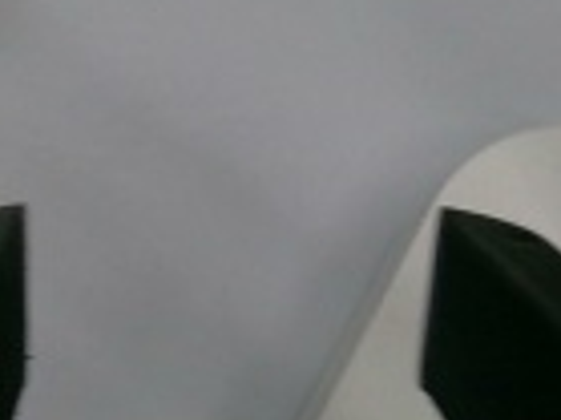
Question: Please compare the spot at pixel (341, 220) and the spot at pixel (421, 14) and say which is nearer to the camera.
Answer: The spot at pixel (341, 220).

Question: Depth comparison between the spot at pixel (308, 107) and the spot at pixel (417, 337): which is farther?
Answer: The spot at pixel (308, 107).

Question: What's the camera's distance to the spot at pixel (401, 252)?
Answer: About 20.2cm.

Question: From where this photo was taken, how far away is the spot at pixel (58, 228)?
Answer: About 21.2cm.

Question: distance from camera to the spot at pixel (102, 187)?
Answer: About 21.9cm.

